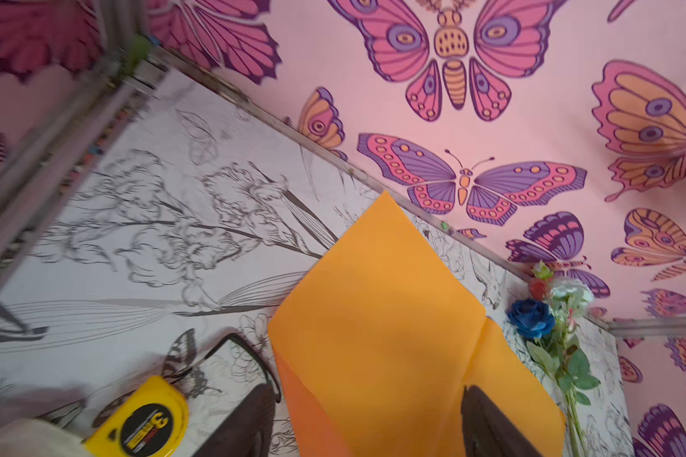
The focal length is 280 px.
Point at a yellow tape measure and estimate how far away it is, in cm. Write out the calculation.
Location: (140, 436)
Opposite edges: (120, 407), (169, 456)
Span in pixels = sqrt((169 - 120)^2 + (456 - 407)^2) = 69 px
Actual span: about 5.3 cm
Distance = focal length * actual span / span in pixels = 280 * 5.3 / 69 = 21.5 cm
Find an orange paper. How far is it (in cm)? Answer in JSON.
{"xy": [383, 336], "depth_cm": 39.0}
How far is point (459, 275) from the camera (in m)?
0.51
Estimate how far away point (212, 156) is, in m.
0.34
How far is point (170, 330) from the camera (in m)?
0.27
